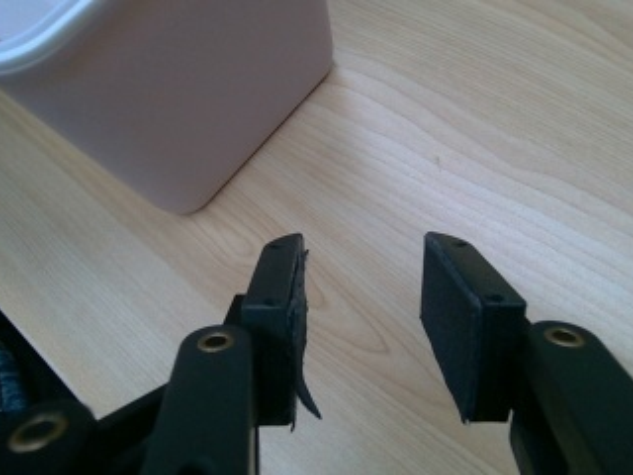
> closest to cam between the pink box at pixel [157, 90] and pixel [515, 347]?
pixel [515, 347]
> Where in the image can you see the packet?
Not in frame.
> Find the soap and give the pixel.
Not in view.
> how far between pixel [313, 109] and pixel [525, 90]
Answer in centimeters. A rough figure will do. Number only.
13
